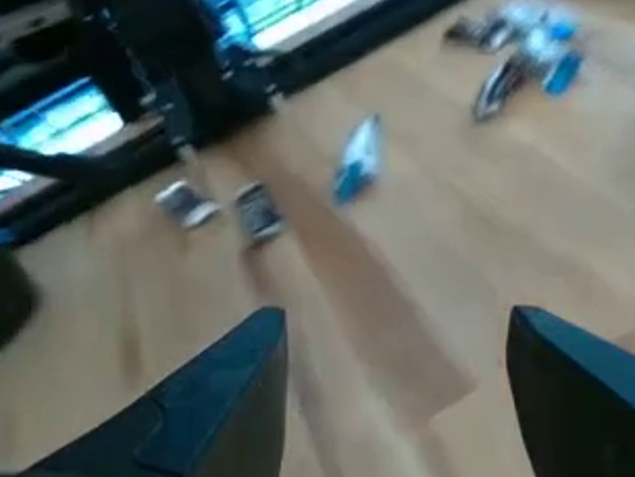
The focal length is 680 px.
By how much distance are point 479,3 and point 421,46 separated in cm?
8.8

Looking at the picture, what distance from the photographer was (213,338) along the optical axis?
1.497ft

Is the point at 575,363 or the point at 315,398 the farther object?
the point at 315,398

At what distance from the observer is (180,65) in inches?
26.32

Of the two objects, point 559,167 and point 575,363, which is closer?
point 575,363

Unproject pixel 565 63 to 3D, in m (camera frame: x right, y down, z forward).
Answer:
(0.190, -0.134, 0.504)

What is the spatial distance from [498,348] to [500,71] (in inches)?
10.63

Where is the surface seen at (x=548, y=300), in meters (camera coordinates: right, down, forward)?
(0.124, 0.033, 0.356)

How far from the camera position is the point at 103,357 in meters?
0.494

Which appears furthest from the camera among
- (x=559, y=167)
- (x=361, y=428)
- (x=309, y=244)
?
(x=309, y=244)

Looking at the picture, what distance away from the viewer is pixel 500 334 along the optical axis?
1.159ft

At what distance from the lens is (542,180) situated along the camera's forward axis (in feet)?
1.430

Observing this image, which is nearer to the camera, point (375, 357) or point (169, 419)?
point (169, 419)

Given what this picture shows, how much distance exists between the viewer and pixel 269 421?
9.1 centimetres

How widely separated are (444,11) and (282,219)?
0.339 metres

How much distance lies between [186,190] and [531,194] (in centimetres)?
32.4

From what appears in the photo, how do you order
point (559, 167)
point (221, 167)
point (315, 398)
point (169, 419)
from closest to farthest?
point (169, 419) → point (315, 398) → point (559, 167) → point (221, 167)

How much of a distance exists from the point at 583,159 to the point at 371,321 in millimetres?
176

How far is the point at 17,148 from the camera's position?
0.664m

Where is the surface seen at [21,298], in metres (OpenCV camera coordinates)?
(-0.248, 0.050, 0.578)

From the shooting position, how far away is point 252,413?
0.266ft

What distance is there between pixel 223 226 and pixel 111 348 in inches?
5.22

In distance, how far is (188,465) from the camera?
0.199 feet
